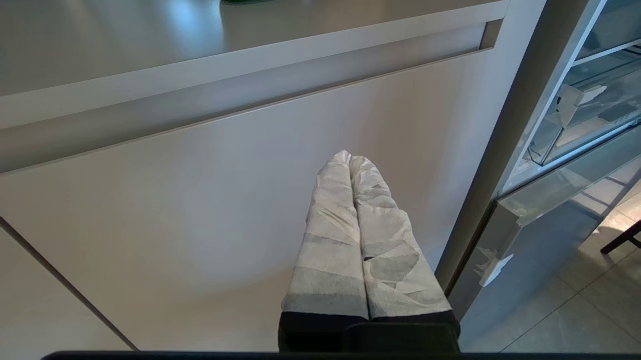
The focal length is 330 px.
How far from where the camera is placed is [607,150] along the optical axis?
2.224ft

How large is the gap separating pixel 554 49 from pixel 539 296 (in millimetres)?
1092

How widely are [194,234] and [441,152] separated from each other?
0.346m

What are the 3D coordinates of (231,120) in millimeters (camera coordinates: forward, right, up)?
(266, -75, 53)

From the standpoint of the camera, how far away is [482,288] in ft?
2.480

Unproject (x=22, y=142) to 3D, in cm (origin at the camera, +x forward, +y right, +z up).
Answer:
(19.9, -18.6, 2.6)

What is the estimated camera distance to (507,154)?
21.15 inches

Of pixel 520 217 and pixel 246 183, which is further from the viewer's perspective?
pixel 520 217

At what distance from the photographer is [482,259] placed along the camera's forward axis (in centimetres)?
70.6

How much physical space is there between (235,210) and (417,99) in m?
0.232

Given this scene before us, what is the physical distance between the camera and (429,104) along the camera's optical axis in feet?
1.242

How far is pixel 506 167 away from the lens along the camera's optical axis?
55.7cm

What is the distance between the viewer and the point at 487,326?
110.9 cm

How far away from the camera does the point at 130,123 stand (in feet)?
0.745

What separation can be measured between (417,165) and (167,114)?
33.0 cm

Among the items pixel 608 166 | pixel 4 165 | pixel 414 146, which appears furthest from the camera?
pixel 608 166

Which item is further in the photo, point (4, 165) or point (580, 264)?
point (580, 264)
